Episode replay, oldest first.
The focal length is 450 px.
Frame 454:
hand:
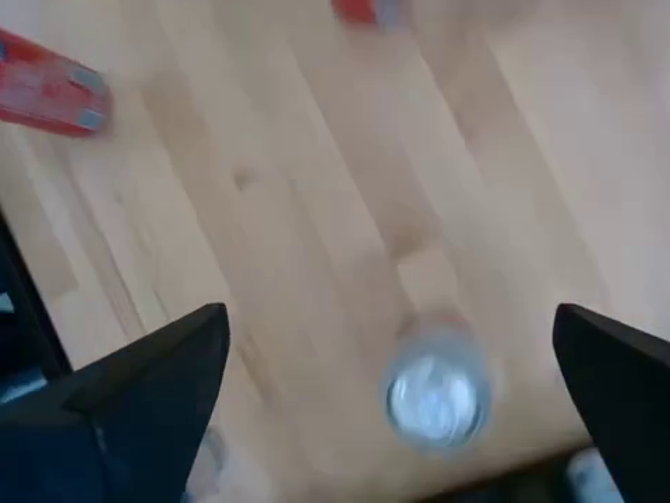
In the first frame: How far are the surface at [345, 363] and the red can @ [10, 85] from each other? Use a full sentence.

The distance separating the surface at [345, 363] and the red can @ [10, 85] is roughly 0.324 m.

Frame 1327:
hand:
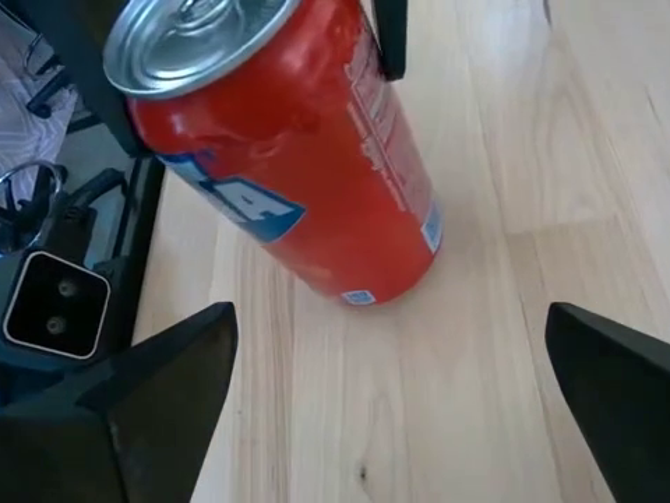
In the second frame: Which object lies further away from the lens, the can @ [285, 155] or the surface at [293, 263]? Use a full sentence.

As for the can @ [285, 155] and the surface at [293, 263], the farther away is the surface at [293, 263].

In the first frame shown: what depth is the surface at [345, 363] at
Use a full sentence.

The surface at [345, 363] lies at roughly 0.384 m from the camera.

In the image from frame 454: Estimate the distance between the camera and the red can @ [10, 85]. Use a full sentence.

The image puts the red can @ [10, 85] at a depth of 0.328 m.

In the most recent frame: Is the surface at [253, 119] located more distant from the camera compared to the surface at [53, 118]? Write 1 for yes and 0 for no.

0

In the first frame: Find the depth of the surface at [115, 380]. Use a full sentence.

From where the picture was taken, the surface at [115, 380] is about 0.067 m away.

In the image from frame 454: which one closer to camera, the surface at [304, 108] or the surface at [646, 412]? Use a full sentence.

Weighing the surface at [304, 108] against the surface at [646, 412] for camera distance, the nearer is the surface at [646, 412].

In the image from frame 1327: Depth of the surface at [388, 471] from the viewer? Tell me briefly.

The depth of the surface at [388, 471] is 0.161 m.

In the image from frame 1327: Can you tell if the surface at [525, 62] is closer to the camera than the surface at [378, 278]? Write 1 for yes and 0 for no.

0

